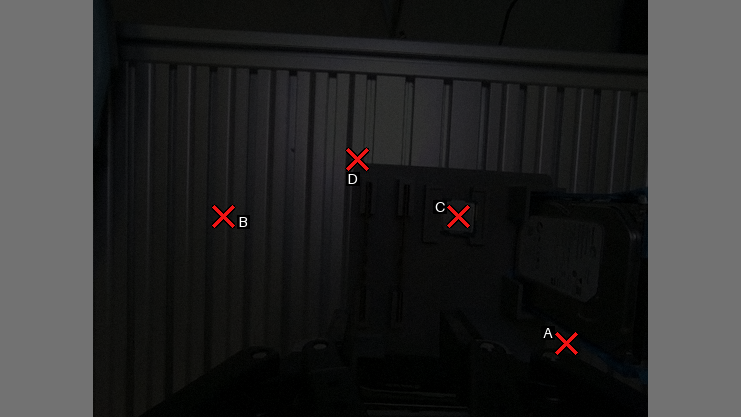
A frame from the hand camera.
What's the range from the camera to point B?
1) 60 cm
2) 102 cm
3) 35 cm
3
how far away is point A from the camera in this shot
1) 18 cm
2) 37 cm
2
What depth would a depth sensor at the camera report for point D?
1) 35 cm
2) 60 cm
1
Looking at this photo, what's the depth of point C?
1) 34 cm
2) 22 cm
1
